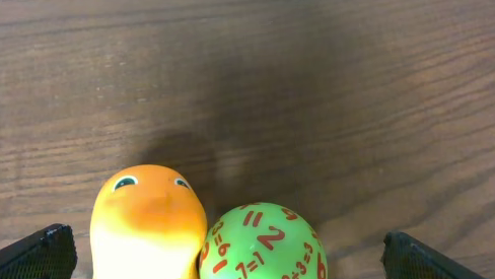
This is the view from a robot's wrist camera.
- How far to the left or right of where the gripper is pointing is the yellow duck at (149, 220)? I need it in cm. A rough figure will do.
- left 4 cm
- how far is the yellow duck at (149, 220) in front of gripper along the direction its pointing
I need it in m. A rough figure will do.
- around 0.05 m
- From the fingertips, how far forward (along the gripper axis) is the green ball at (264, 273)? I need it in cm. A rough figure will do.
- around 3 cm
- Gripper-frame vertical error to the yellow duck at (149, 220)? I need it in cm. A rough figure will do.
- down 3 cm
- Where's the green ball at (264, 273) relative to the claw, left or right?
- right
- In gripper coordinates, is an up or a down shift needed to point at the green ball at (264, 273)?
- down
